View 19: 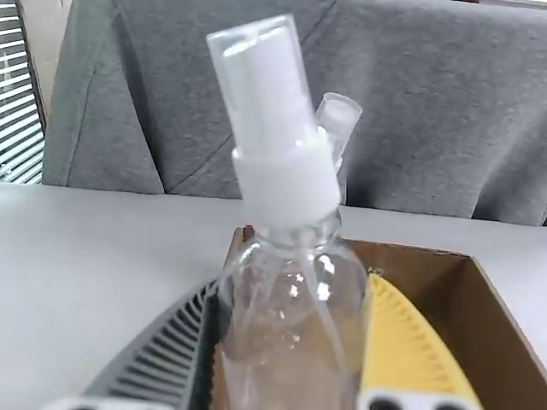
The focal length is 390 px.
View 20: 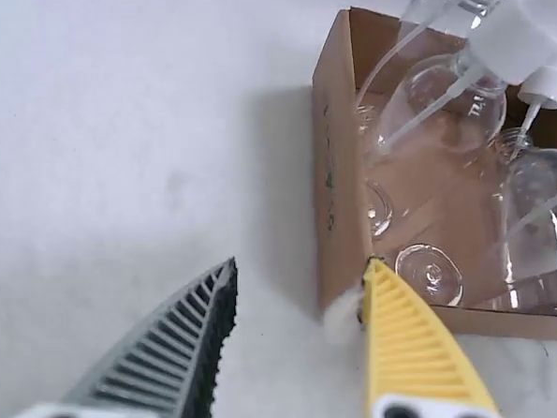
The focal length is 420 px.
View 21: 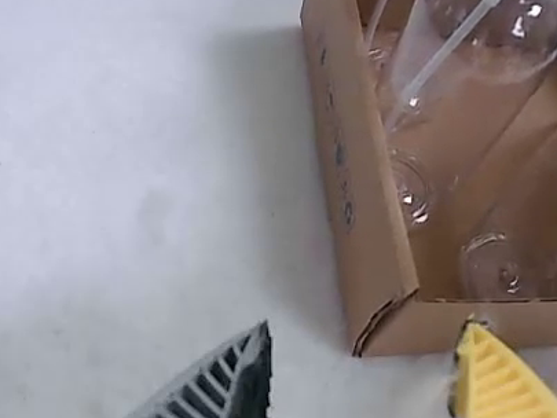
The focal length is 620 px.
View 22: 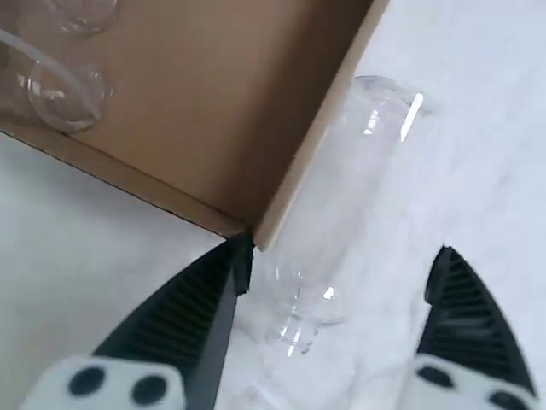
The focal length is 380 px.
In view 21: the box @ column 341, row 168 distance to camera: 22.2 centimetres
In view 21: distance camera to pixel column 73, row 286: 20.5 centimetres
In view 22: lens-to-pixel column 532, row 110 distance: 17.3 centimetres
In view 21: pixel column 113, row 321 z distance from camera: 20.0 centimetres
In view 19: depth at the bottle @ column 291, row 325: 9.4 centimetres
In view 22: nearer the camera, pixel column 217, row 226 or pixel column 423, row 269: Pixel column 217, row 226
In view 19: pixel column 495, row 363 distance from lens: 20.2 centimetres
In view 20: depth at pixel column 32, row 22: 25.9 centimetres
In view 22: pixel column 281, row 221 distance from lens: 17.2 centimetres
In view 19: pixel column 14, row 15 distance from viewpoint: 62.9 centimetres
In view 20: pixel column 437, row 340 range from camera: 10.4 centimetres
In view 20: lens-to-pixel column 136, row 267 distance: 19.4 centimetres
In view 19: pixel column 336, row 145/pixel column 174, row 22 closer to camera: Pixel column 336, row 145
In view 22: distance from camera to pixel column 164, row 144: 17.6 centimetres
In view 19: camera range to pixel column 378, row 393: 7.3 centimetres
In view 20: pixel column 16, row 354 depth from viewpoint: 16.8 centimetres
